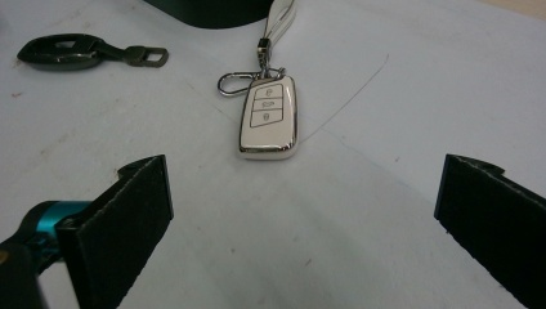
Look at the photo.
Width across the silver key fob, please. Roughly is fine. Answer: 37 mm
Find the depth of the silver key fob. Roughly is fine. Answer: 185 mm
